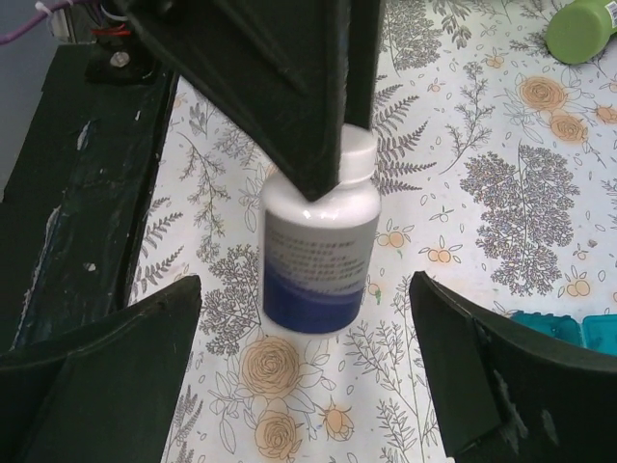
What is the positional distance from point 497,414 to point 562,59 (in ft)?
1.247

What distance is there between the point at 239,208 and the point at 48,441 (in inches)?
9.58

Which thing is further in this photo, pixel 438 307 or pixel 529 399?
pixel 438 307

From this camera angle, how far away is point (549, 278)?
266 millimetres

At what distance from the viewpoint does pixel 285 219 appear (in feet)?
0.456

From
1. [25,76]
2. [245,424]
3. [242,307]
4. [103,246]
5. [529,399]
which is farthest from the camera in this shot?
[25,76]

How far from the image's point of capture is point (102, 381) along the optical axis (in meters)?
0.079

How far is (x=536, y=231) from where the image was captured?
281mm

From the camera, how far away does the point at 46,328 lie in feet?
0.893

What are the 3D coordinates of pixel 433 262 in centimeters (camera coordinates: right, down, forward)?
(9.1, 2.0, 27.5)

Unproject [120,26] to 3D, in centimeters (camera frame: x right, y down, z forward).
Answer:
(-19.4, -21.4, 38.4)

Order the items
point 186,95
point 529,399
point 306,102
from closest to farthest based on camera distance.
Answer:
1. point 529,399
2. point 306,102
3. point 186,95

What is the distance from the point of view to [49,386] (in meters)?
0.063

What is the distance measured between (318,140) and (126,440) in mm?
96

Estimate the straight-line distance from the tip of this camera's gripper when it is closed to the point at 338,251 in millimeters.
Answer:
19

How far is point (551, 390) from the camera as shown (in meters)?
0.063

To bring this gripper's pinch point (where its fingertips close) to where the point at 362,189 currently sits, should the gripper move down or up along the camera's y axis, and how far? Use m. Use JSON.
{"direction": "up", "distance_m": 0.036}

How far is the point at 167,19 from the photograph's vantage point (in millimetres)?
110

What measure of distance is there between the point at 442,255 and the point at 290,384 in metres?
0.141

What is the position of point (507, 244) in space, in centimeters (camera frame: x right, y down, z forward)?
(14.7, 0.6, 27.8)

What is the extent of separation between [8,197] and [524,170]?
1.410 ft

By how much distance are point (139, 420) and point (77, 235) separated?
25.4 cm

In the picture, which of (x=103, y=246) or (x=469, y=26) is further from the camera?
(x=469, y=26)

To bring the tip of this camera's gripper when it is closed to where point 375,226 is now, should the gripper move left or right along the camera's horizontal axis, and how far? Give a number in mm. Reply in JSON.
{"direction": "right", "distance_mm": 28}

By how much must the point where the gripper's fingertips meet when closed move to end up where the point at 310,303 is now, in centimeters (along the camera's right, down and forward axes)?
(0.2, 0.9, 0.9)

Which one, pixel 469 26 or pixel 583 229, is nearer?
pixel 583 229

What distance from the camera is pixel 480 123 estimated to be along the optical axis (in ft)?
1.060
